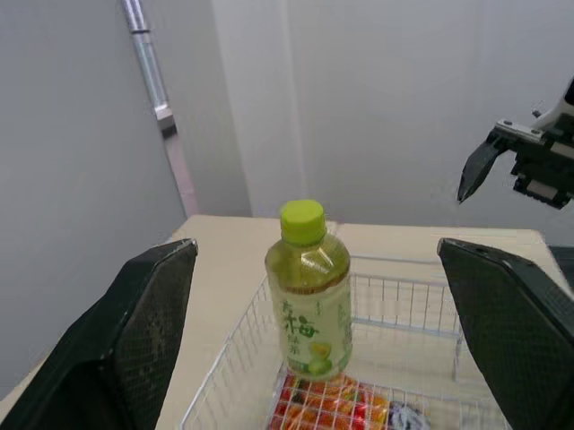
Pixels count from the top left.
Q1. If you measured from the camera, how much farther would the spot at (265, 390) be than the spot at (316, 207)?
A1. 0.193 meters

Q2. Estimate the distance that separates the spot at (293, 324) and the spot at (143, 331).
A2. 0.203 meters

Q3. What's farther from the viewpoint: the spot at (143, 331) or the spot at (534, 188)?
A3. the spot at (534, 188)

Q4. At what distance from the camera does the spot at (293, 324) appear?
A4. 0.257 meters

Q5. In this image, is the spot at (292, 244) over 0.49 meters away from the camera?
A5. no

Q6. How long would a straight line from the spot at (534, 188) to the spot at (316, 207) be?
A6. 0.166 meters

